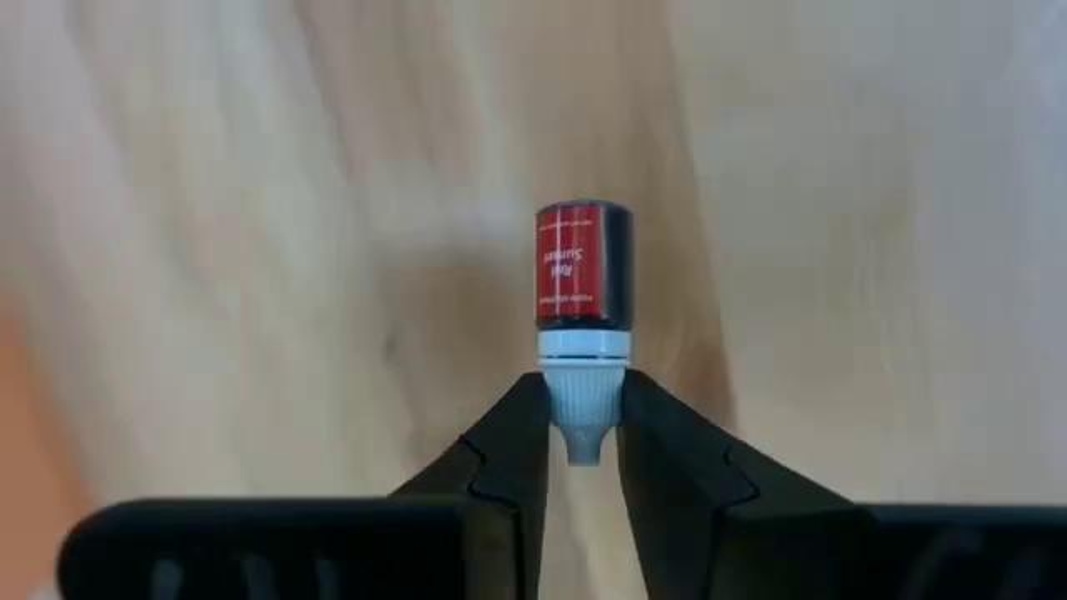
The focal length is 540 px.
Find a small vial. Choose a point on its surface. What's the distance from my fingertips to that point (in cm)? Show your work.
Where the fingertips would meet: pixel (587, 399), depth ≈ 11.0 cm
Small vial: pixel (584, 225), depth ≈ 9.6 cm
Forward = object depth − fingertip depth = 9.6 − 11.0 = -1.4 cm
Right of the fingertips ≈ -0.2 cm
Down from the fingertips ≈ -3.3 cm
Total distance = √(forward² + right² + down²) = √((-1.4)² + (-0.2)² + (-3.3)²) = 3.6 cm
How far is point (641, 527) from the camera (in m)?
0.085
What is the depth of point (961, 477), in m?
0.126
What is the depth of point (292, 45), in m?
0.119
